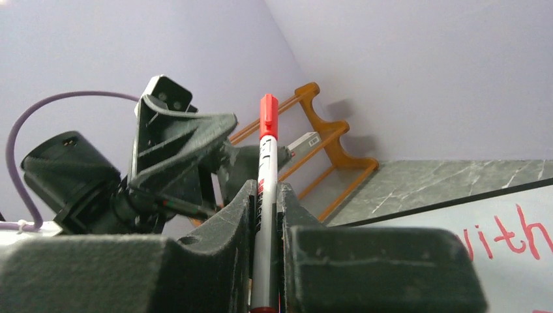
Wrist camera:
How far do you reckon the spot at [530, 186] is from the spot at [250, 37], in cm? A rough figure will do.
About 77 centimetres apart.
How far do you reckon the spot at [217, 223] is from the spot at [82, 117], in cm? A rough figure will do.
About 71 centimetres apart.
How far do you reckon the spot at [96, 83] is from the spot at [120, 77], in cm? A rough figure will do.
About 5 centimetres apart.
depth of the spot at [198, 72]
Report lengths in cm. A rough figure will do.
77 centimetres, roughly.
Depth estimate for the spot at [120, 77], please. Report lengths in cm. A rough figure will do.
It's about 68 centimetres away.
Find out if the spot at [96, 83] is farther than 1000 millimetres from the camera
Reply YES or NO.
NO
